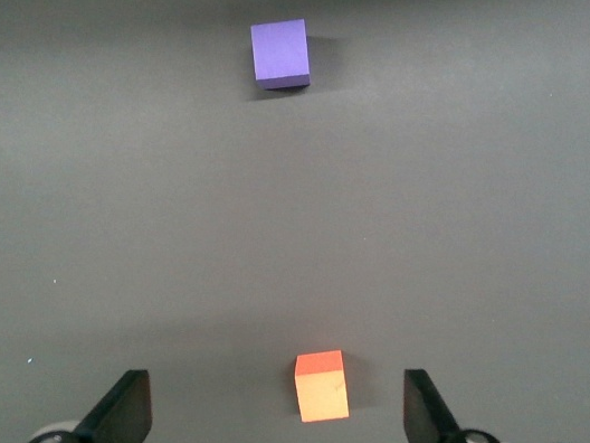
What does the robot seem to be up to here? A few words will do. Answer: Probably picking up a block
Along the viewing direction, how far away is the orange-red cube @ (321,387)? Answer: 53.3 cm
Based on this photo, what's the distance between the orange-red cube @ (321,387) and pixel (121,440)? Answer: 43.7 cm
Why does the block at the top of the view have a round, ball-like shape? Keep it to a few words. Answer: It isn't round; it's a cube.
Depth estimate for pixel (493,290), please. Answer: 56.2 cm
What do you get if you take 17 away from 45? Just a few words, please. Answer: You get 28
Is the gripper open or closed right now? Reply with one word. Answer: Open
